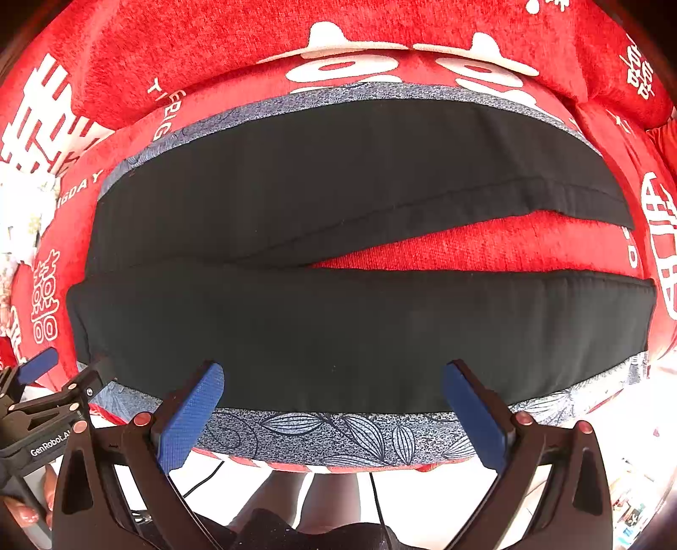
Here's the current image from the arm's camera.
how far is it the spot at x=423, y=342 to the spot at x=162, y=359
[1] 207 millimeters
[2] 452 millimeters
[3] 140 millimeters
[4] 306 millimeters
1

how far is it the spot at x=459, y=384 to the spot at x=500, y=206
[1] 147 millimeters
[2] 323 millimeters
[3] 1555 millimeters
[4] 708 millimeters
1

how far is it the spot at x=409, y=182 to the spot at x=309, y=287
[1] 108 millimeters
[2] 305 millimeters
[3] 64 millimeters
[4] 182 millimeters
1

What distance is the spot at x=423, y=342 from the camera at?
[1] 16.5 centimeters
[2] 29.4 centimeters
1

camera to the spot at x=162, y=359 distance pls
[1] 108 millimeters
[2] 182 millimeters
2

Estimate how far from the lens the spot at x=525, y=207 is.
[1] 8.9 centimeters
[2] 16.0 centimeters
2

